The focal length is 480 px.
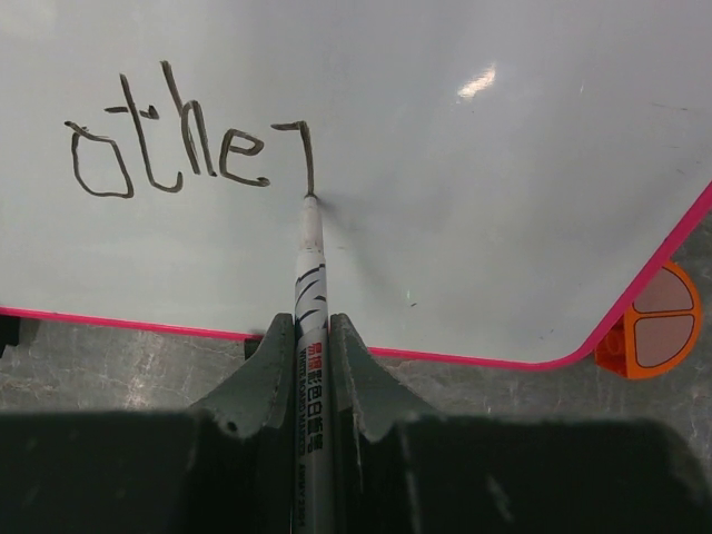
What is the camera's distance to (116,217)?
0.620 ft

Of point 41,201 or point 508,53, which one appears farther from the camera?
point 41,201

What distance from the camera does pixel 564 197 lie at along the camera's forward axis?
16.8 cm

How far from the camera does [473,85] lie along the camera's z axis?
140 mm

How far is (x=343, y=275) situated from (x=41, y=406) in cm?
20.7

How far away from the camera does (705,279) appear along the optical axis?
11.07 inches

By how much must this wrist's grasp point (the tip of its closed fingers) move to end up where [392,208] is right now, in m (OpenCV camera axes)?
(0.025, -0.039, 0.028)

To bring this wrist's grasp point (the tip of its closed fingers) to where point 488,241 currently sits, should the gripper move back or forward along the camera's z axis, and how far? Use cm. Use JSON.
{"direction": "forward", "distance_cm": 3.7}

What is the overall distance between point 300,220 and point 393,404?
10.1 centimetres

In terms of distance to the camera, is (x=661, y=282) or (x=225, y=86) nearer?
(x=225, y=86)

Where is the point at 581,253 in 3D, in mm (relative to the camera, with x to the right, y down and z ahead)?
(84, -5, 187)

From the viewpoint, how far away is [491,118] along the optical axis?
148 millimetres

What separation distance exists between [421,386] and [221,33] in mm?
211

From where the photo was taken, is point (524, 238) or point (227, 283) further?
point (227, 283)

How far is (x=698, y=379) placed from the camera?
0.928 feet

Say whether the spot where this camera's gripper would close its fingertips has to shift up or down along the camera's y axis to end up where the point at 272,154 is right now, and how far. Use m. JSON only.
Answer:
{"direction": "up", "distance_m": 0.056}

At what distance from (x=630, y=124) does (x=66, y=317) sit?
0.27 meters

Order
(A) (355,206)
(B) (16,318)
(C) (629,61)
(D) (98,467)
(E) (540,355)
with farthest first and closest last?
(B) (16,318) → (E) (540,355) → (A) (355,206) → (C) (629,61) → (D) (98,467)

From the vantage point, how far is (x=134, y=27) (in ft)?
0.43

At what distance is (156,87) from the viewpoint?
5.73 inches

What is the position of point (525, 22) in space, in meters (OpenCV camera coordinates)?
(0.044, -0.063, 0.127)

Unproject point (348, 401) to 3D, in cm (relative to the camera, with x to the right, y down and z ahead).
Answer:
(-0.1, 2.2, 8.0)

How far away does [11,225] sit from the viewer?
19.7cm

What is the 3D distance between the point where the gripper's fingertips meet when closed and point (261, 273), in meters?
0.07

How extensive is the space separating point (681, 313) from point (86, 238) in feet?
0.93

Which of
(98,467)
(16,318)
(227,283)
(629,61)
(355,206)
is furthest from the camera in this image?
(16,318)

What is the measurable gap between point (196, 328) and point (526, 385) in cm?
18.7
